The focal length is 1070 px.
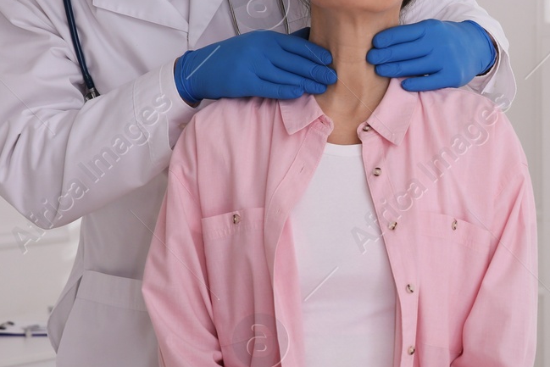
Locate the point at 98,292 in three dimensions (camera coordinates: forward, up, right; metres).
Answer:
(1.67, -0.16, -0.26)

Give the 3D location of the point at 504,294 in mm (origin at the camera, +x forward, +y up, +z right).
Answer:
(1406, -148, 305)

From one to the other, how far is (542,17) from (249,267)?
2.12m

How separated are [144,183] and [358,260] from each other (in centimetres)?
36

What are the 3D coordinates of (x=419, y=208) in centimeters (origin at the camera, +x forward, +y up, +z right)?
(142, -3, 19)

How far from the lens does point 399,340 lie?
1.37m

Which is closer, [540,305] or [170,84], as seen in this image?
[170,84]

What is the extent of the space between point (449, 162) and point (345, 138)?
0.15 metres

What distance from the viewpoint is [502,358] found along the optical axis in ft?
4.53

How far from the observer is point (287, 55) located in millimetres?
1487

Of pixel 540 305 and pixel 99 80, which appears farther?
pixel 540 305

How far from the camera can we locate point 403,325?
4.48ft

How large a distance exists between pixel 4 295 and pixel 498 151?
1868mm

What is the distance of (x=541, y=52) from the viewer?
290 centimetres

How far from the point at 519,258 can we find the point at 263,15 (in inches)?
23.9

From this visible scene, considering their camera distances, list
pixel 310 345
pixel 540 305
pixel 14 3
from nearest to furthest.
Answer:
pixel 310 345 → pixel 14 3 → pixel 540 305

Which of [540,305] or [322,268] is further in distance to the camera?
[540,305]

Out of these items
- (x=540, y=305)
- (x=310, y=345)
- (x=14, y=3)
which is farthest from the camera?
(x=540, y=305)

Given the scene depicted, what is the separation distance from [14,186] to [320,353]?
530 millimetres

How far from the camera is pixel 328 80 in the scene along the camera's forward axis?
149cm

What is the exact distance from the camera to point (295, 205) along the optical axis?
1434mm

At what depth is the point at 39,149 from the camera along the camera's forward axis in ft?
5.22

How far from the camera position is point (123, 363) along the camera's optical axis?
1.63 m
